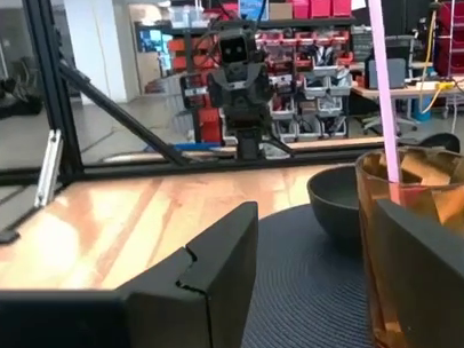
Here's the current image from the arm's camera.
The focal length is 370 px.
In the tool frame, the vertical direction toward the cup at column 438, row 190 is down.
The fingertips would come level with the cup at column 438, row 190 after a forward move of 0.116 m.
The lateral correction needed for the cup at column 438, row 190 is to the right.
